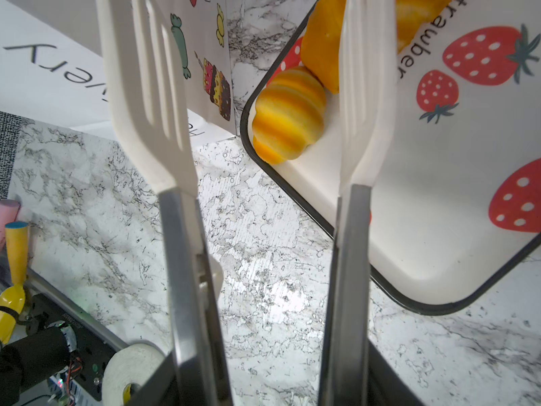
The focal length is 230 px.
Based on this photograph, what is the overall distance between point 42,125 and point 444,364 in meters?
0.655

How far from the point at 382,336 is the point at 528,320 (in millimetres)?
111

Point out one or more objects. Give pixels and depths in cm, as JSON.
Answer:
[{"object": "small ridged roll", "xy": [288, 113], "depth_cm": 19.6}, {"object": "yellow scoop", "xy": [13, 298], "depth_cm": 40.9}, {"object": "strawberry-print tray", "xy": [436, 246], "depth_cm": 19.7}, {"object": "long loaf", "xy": [323, 45], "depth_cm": 19.0}]

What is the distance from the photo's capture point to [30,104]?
156 millimetres

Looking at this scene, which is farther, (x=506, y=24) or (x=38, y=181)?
(x=38, y=181)

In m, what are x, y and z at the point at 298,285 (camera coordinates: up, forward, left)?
(-0.083, 0.246, -0.029)

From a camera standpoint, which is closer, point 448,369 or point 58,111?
point 58,111

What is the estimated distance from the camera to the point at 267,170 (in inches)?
9.37

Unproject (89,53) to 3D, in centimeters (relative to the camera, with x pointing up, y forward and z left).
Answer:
(7.6, 12.3, 9.8)

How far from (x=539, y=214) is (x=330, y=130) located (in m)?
0.175

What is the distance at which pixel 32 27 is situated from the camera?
0.340ft

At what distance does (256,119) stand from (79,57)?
5.15 inches

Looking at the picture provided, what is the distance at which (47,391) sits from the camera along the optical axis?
0.398 m

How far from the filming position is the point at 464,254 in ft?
0.621

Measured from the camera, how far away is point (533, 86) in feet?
0.565

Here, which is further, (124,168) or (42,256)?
(42,256)

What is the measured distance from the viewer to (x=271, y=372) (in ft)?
0.844

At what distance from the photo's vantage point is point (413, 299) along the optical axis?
0.636ft
